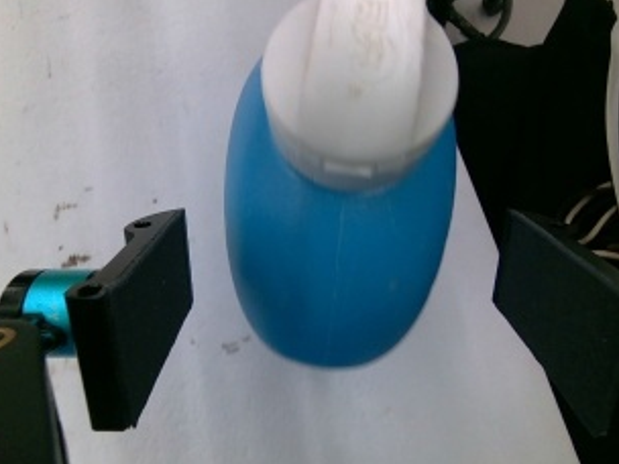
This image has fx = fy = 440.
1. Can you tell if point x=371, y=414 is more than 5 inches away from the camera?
Yes.
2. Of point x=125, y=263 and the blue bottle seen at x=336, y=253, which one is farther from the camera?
The blue bottle seen at x=336, y=253.
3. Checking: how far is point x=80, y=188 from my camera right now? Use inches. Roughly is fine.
Approx. 10 inches.
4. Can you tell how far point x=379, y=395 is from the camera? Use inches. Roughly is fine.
Approx. 9 inches.
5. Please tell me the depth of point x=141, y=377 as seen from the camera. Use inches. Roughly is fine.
Approx. 3 inches.
